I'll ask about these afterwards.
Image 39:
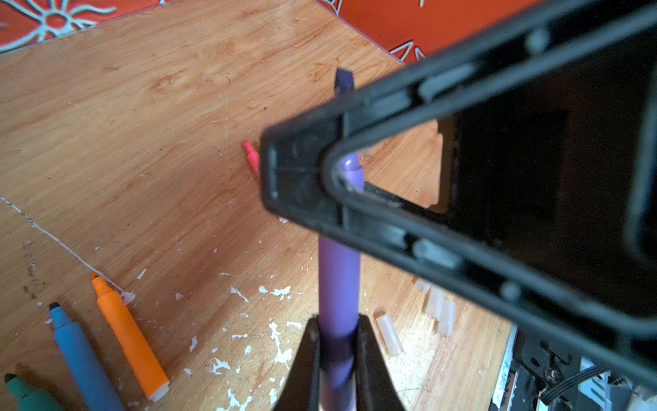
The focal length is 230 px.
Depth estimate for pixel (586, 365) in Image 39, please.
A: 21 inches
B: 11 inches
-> B: 11 inches
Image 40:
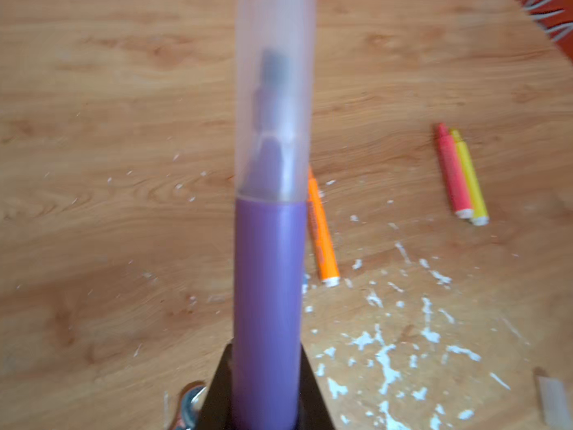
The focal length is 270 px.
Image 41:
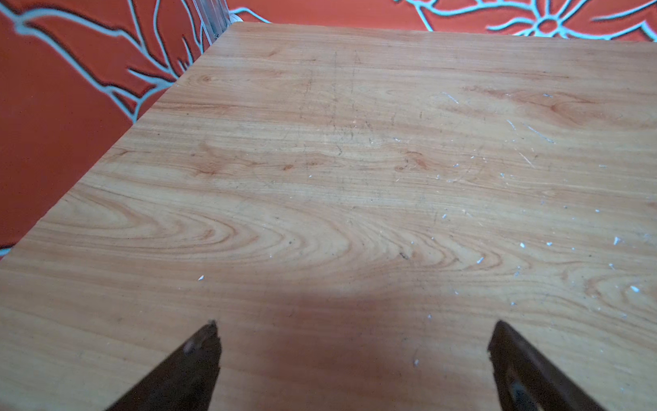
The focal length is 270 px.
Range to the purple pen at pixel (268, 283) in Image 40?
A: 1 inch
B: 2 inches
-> B: 2 inches
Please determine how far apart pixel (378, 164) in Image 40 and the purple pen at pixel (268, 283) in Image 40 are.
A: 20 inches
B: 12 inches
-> B: 12 inches
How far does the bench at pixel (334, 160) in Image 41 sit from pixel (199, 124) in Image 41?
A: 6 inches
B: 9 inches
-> A: 6 inches
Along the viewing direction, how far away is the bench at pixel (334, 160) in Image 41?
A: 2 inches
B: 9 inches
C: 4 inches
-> B: 9 inches
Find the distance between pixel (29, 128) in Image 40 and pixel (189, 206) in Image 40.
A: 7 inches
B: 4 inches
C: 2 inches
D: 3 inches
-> A: 7 inches
